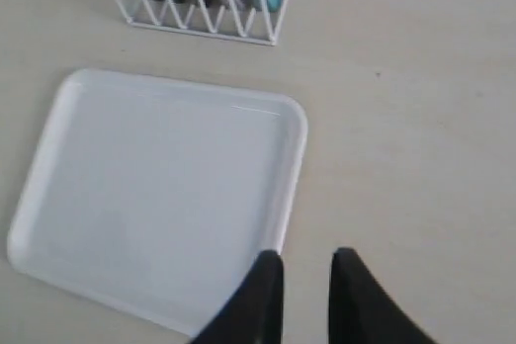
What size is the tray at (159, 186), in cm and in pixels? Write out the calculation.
Real size ≈ 19.6 cm
Edges: (122, 309), (197, 84)
Size in pixels = √((197 - 122)² + (309 - 84)²) = 237 px
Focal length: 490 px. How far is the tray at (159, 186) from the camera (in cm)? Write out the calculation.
Distance from the camera = focal length · real size / size in pixels = 490 · 19.6 / 237 = 40.5 cm
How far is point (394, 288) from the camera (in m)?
0.336
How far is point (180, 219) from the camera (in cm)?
39.8
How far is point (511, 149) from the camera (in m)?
0.337
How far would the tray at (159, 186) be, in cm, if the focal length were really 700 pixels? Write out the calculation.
Distance from the camera = focal length · real size / size in pixels = 700 · 19.6 / 237 = 57.9 cm
